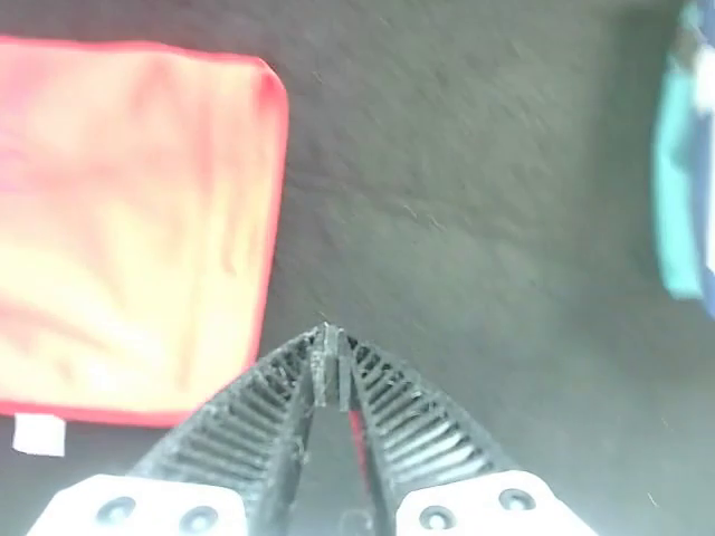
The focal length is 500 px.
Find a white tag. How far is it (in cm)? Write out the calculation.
Location: (38, 436)
Opposite edges: (15, 433), (64, 436)
Span in pixels = √((64 − 15)² + (436 − 433)²) = 49 px
Physical span ≈ 2.2 cm
Distance = focal length × physical span / span in pixels = 500 × 2.2 / 49 = 22.4 cm
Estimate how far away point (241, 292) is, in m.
0.22
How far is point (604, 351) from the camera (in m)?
0.22
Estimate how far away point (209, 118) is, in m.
0.22
